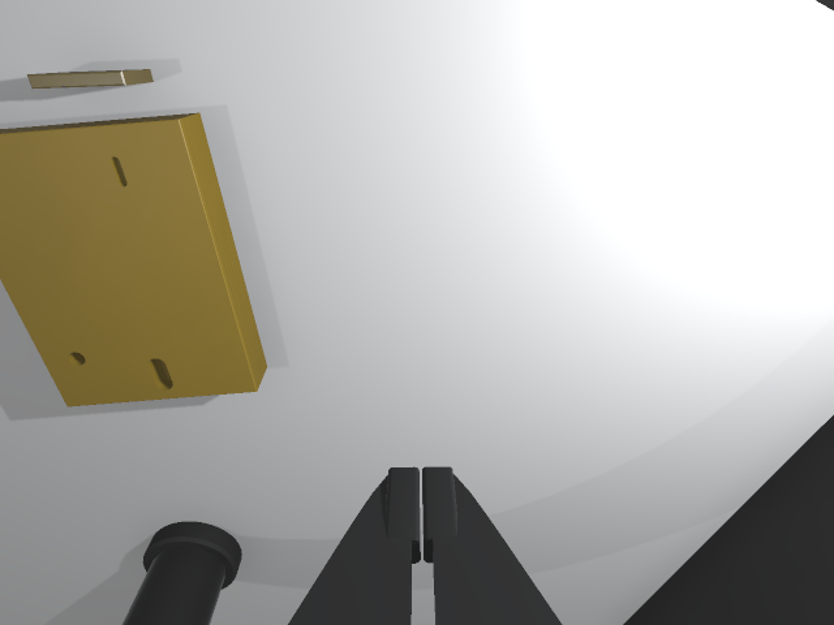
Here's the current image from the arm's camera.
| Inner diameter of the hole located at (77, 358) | 11mm |
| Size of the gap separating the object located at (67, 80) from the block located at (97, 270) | 19mm |
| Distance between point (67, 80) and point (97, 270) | 112mm |
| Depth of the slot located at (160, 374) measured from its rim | 9mm |
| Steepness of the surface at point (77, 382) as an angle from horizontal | 0° |
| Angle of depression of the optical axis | 62° |
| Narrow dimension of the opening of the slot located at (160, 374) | 12mm |
